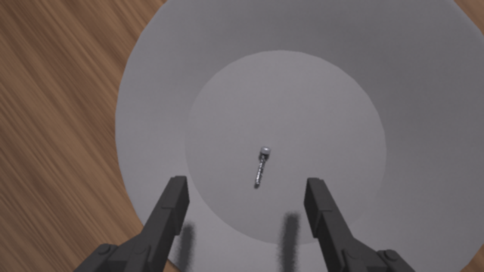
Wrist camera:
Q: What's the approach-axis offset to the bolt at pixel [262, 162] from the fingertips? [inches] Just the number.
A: 1.4
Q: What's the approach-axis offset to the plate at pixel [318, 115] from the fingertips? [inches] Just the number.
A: 1.6
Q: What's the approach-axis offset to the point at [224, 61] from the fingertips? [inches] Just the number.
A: 2.7
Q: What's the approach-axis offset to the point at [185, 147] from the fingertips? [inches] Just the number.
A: 2.4
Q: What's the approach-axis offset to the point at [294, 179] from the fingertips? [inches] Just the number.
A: 1.3
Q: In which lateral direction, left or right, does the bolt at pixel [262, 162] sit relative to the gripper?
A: right
